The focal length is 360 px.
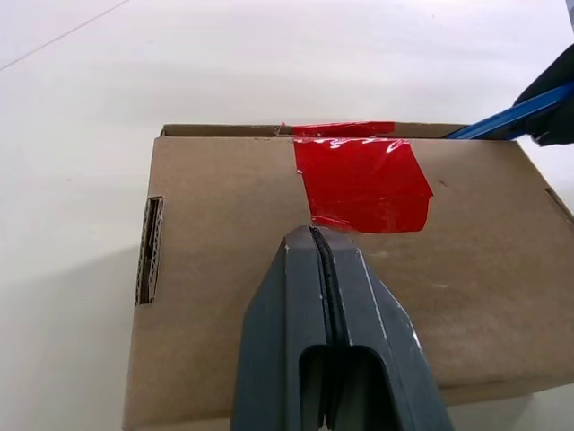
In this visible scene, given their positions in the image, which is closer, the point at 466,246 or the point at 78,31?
the point at 466,246

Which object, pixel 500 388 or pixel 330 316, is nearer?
pixel 330 316

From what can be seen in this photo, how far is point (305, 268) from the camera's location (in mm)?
71

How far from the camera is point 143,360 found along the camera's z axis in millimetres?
80

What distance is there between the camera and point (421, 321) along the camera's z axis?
93 mm

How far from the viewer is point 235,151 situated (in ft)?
0.396

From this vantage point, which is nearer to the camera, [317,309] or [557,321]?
[317,309]

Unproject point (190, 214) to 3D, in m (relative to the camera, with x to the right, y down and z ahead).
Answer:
(-0.028, -0.001, 0.105)

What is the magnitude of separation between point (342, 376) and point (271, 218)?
0.055m

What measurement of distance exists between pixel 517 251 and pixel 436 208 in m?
0.028

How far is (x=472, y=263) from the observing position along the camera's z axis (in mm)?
105

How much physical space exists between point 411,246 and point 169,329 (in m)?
0.072

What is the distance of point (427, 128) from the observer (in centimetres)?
14.6

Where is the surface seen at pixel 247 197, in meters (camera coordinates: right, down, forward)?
(-0.012, -0.006, 0.110)

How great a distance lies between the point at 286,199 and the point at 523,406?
0.115m

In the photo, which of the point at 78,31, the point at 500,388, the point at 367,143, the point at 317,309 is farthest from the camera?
the point at 78,31

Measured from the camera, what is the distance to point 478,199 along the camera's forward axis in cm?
12.1

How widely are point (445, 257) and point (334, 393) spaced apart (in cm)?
6.0

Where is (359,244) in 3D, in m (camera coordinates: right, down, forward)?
(0.022, 0.008, 0.106)

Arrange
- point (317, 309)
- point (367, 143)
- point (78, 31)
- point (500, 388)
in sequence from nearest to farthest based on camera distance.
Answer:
point (317, 309) < point (500, 388) < point (367, 143) < point (78, 31)

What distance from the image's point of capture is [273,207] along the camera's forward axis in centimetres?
10.9

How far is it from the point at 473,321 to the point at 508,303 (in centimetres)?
1.4

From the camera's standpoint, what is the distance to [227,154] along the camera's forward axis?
0.392ft
